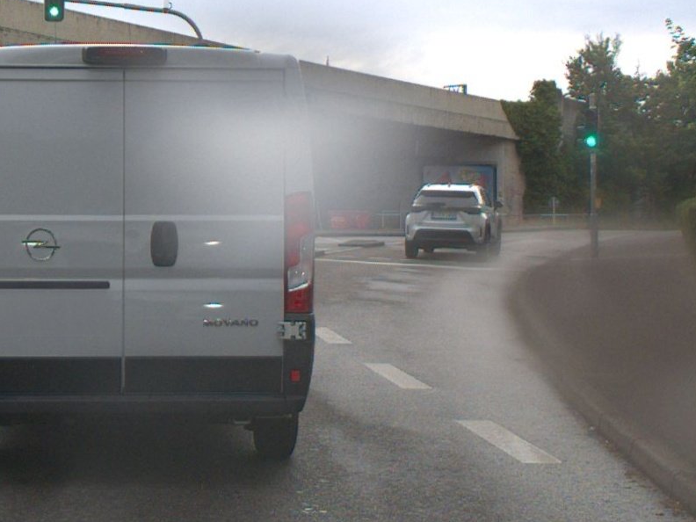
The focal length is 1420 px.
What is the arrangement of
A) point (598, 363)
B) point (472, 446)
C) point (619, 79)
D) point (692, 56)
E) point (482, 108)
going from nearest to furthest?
point (472, 446) → point (598, 363) → point (692, 56) → point (482, 108) → point (619, 79)

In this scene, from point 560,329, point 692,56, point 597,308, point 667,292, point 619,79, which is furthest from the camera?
point 619,79

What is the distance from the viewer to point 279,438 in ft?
24.0

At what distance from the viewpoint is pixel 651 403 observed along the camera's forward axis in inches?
389

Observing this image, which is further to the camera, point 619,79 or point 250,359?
point 619,79

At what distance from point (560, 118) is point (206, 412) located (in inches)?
2753

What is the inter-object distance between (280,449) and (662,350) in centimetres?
622

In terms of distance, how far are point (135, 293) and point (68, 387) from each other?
0.57m

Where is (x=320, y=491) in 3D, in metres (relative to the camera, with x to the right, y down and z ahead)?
(-0.15, 1.11, 7.30)

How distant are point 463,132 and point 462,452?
63.8 m

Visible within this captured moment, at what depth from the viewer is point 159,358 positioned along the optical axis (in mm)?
7214

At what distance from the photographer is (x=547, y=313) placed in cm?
1636

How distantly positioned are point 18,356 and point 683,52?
29.6 metres

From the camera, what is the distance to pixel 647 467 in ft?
27.2

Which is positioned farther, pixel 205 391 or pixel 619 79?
pixel 619 79

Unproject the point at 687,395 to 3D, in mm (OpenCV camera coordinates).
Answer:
(2321, 875, 10260)

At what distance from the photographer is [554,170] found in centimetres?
7691

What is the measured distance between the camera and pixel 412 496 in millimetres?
7209

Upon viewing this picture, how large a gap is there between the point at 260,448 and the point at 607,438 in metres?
2.75

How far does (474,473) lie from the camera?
310 inches

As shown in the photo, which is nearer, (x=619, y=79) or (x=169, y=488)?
(x=169, y=488)

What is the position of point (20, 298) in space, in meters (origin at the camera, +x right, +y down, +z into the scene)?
(-1.65, 0.19, 7.06)

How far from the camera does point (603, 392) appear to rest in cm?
1041
